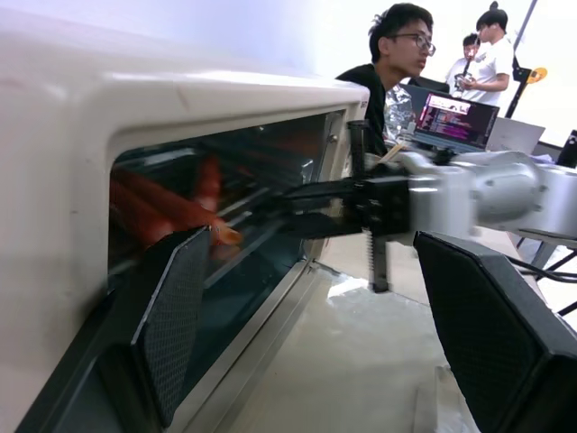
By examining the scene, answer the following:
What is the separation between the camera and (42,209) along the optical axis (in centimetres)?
7.2

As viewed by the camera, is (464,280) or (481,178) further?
(481,178)

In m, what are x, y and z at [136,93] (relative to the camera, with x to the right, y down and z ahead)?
(-0.035, -0.028, 0.080)

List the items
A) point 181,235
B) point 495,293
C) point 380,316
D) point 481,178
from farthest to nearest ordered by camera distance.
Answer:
point 380,316
point 481,178
point 181,235
point 495,293

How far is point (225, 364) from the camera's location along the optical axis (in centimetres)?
25.0

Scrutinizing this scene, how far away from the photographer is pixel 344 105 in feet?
0.864

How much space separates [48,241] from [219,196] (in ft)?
0.673

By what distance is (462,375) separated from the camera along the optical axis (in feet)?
0.246

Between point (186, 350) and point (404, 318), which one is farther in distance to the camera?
point (404, 318)

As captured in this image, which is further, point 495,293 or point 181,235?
point 181,235

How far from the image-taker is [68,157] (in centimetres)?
7.1

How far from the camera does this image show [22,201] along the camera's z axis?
0.069m

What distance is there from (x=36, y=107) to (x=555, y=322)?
0.102 metres

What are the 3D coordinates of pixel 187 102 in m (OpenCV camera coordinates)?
(-0.027, -0.031, 0.096)

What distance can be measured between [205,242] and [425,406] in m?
0.237

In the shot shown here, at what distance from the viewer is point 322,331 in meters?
0.300

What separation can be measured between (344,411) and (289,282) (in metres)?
0.136

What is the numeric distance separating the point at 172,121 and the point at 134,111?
0.012m

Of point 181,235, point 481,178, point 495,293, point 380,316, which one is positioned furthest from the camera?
point 380,316

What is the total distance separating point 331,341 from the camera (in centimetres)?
29.3

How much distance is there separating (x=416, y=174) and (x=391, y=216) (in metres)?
0.031

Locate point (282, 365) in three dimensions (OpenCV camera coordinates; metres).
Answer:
(-0.004, 0.108, 0.259)

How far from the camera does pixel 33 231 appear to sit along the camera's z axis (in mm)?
72
